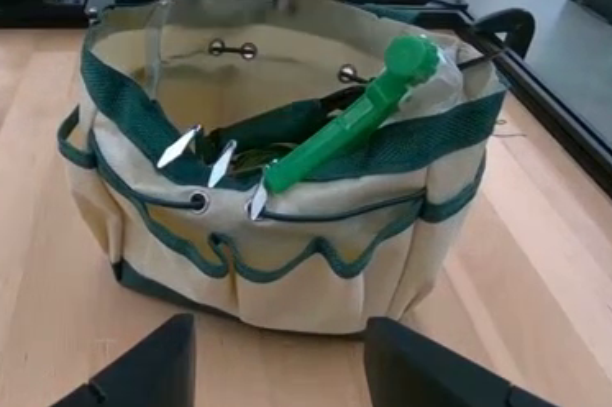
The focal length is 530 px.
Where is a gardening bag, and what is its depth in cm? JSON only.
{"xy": [281, 204], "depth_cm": 21.2}
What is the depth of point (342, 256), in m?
0.231
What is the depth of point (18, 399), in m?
0.264
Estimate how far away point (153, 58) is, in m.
0.235
